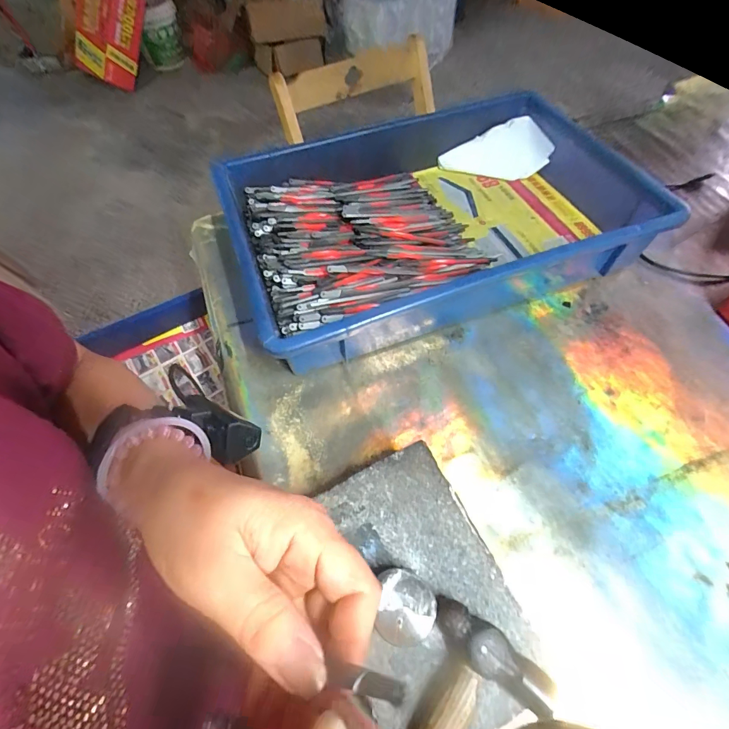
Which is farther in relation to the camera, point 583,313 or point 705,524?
point 583,313

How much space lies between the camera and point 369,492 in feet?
0.838

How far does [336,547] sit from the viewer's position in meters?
0.159

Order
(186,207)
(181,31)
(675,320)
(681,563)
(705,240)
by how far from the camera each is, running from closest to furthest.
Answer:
(681,563), (675,320), (705,240), (186,207), (181,31)

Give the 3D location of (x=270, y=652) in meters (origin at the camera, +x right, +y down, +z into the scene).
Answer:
(-0.034, 0.105, 0.138)

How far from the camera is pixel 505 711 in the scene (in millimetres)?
195

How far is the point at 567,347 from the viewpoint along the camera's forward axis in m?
0.372

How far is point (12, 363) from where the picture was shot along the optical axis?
222 mm

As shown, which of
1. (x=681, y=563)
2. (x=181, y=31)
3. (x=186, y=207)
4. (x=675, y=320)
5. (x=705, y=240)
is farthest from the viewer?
(x=181, y=31)

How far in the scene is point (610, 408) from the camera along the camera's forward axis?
0.345m

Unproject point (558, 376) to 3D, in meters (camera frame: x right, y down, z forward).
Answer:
(0.183, 0.012, 0.358)

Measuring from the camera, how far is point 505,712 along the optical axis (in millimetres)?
194

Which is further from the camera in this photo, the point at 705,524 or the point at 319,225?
the point at 319,225

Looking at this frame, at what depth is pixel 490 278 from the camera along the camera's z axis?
333 millimetres

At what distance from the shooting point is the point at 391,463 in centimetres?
26.6

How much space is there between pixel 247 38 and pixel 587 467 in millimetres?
2734

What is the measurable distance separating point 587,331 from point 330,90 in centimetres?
73.3

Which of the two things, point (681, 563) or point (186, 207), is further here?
point (186, 207)

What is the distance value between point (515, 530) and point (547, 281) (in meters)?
0.261

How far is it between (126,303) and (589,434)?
128.9cm

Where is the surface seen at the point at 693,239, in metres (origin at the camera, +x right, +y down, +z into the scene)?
(0.393, -0.149, 0.452)

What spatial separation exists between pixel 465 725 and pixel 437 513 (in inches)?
3.93

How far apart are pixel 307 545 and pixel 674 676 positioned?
0.275 metres
